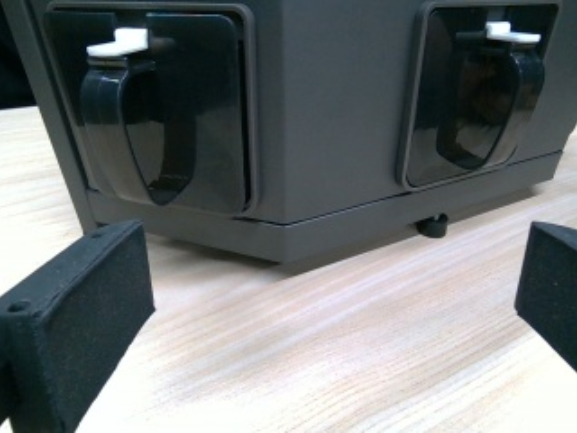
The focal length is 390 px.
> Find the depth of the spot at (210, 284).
approximately 6.8 inches
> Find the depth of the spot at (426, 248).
approximately 7.8 inches
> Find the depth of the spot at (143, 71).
approximately 5.0 inches
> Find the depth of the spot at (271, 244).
approximately 6.5 inches
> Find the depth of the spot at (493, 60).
approximately 5.9 inches
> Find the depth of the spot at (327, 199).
approximately 6.4 inches
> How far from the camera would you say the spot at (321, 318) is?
approximately 6.2 inches
